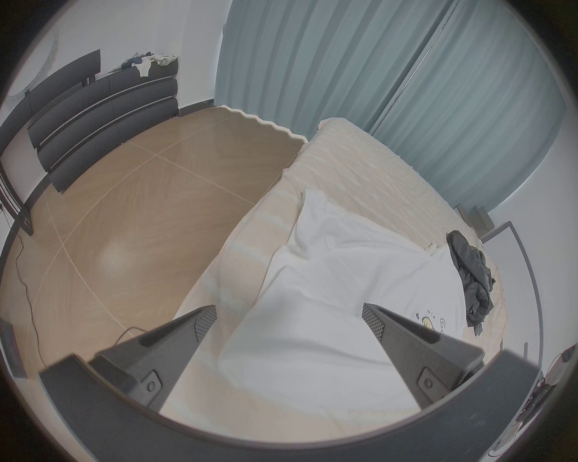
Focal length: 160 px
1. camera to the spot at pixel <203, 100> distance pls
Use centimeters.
around 120.0 cm
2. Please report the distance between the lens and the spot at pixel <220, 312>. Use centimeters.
around 17.8 cm
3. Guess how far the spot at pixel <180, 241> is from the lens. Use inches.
around 23.6 in
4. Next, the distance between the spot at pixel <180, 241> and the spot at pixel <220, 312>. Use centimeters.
around 57.3 cm
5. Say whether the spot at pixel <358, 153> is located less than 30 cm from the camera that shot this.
no
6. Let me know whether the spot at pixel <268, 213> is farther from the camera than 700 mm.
no
